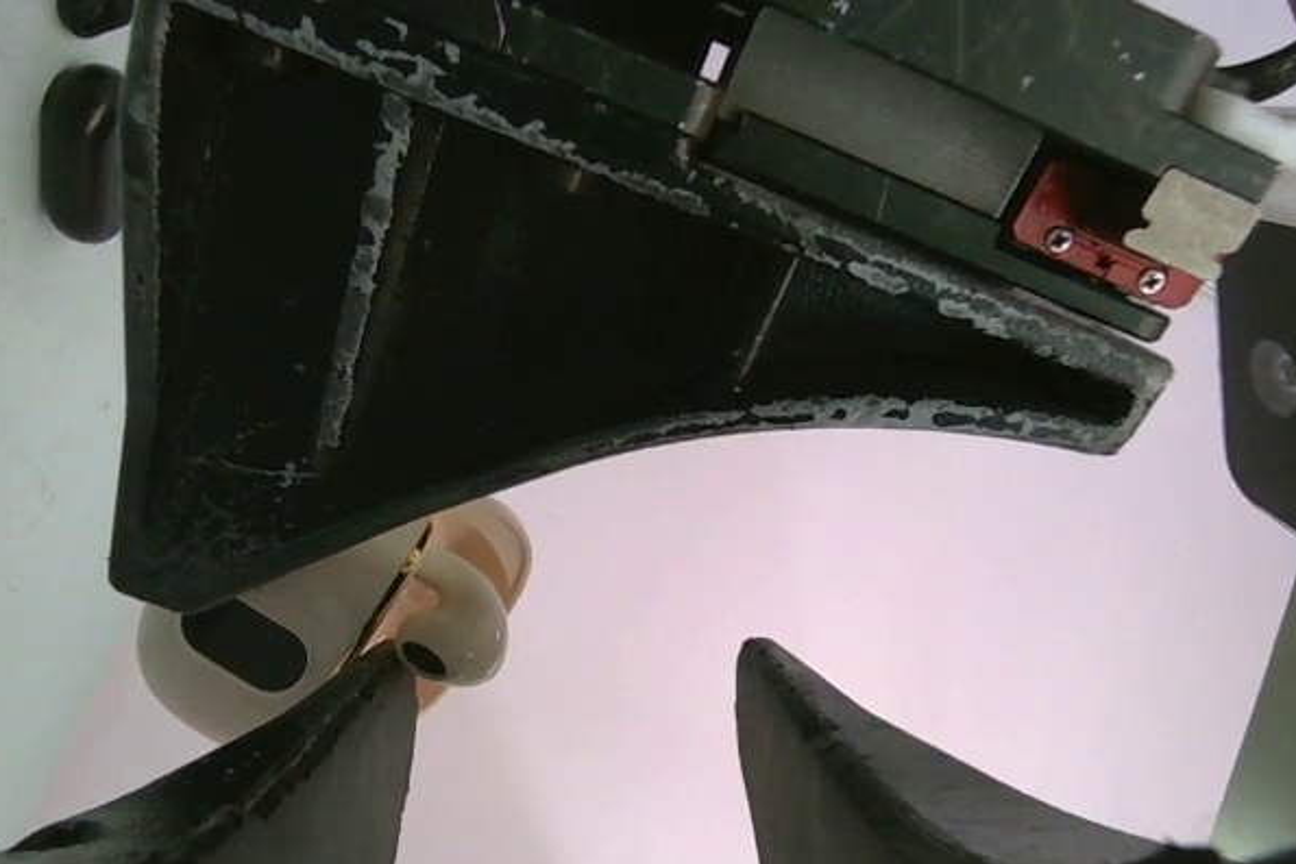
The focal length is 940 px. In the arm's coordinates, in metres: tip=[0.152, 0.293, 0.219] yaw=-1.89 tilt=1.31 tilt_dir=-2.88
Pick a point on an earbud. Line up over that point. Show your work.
Earbud: at (451, 636)
Where the gripper would land: (486, 600)
Gap right in the picture: about -0.006 m
Gap up in the picture: about 0.004 m
Picture right, in the arm's axes = (cos(yaw), sin(yaw)) = (cos(-1.89), sin(-1.89)) = (-0.314, -0.949)
Picture up, in the arm's axes = (-sin(yaw), cos(yaw)) = (0.949, -0.314)
Move = gap right * picture right + gap up * picture up = -0.006 * (-0.314, -0.949) + 0.004 * (0.949, -0.314) = (0.006, 0.004) m
Goal = tip + move = (0.152, 0.293) + (0.006, 0.004) = (0.158, 0.297) m
Distance to move = sqrt(0.006^2 + 0.004^2) = 0.007 m
Lined up already (within 0.02 m)? 0.007 < 0.02, so yes
